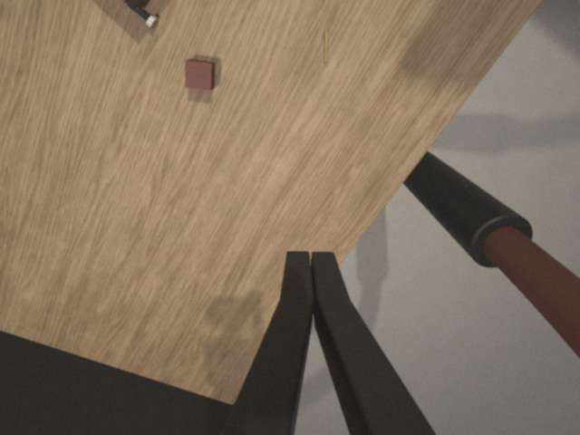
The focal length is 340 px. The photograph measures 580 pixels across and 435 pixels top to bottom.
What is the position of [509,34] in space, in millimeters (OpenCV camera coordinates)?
(250, -208, 390)

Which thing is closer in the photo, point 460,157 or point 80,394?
point 80,394

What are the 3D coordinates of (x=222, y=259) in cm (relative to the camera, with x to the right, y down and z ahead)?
(-10.1, 6.3, 51.1)

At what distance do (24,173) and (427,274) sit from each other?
4.737 feet

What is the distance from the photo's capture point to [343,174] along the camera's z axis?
18.04 inches

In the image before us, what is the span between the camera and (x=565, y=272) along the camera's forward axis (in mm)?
379

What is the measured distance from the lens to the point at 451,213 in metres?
0.55

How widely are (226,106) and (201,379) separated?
0.49m

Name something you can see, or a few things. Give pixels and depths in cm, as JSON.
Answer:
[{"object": "bolt", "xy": [149, 19], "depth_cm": 35.7}, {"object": "block", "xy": [199, 74], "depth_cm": 37.0}]

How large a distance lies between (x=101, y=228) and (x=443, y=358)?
178.0 cm

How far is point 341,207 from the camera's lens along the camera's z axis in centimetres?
48.1

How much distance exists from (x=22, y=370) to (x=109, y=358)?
4.69 inches

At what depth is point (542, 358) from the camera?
1.77 meters

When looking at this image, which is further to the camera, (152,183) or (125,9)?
(152,183)

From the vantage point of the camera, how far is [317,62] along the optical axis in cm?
39.5

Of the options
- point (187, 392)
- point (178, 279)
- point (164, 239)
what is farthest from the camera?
point (187, 392)

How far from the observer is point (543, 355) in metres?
1.76

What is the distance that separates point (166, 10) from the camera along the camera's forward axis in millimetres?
366
